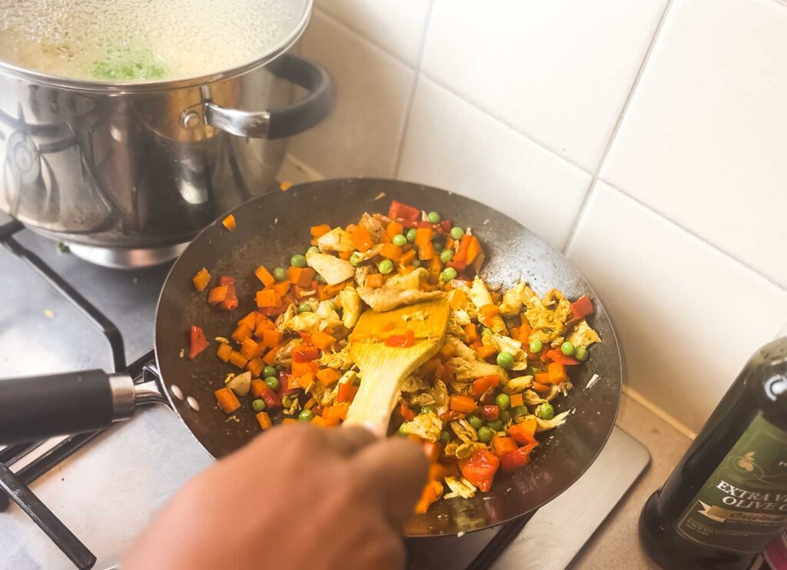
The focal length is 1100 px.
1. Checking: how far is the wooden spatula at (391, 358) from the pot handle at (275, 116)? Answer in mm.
~170 mm
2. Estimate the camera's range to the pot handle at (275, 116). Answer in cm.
I'd estimate 70.0 cm.
